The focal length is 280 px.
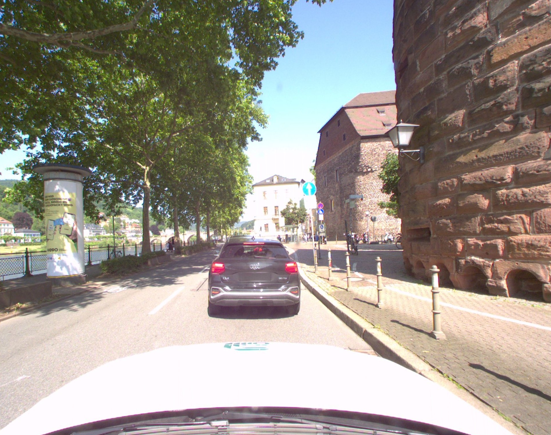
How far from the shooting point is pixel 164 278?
1043 centimetres

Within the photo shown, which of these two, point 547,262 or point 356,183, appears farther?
point 356,183

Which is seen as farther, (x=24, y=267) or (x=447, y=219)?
(x=24, y=267)

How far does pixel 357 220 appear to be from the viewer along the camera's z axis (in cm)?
4203

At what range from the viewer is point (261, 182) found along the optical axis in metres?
70.8

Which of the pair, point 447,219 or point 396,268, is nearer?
point 447,219

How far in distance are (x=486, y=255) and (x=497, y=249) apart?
0.23 metres

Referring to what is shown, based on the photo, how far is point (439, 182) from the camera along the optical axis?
6.65 meters

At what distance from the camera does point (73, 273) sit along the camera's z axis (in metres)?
9.21

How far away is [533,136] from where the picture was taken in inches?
208

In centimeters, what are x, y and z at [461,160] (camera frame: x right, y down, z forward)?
(365, -110, 619)

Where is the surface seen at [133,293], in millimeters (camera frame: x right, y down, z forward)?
(-4258, 2220, 7716)

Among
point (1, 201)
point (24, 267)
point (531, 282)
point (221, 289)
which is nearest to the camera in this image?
point (221, 289)

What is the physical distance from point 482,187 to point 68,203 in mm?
11854

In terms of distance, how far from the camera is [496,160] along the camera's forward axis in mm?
5682

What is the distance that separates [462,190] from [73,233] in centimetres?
1157

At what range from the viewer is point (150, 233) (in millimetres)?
18538

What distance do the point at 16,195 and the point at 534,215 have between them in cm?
2470

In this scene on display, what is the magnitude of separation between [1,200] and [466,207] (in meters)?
23.8

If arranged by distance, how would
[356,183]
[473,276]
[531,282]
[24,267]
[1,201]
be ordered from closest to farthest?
[531,282]
[473,276]
[24,267]
[1,201]
[356,183]

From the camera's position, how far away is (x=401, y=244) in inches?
341

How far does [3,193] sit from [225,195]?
22.0m

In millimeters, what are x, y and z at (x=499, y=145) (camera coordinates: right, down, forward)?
(3933, -1236, 5636)
